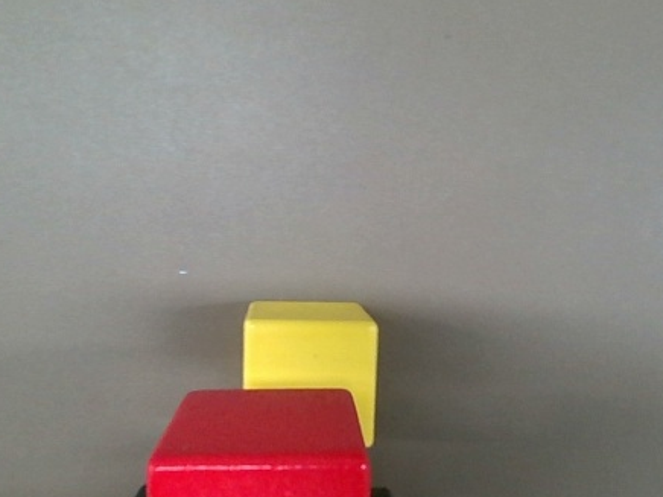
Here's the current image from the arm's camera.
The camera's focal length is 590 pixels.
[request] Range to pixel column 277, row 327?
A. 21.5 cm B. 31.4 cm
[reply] A. 21.5 cm
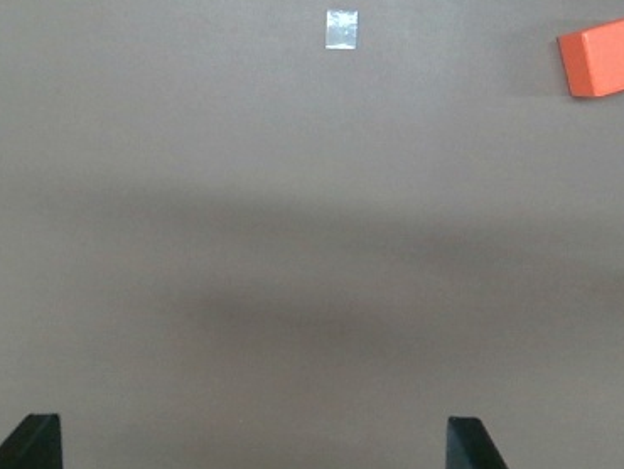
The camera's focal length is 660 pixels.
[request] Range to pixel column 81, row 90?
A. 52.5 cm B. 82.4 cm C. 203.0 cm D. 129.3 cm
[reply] A. 52.5 cm
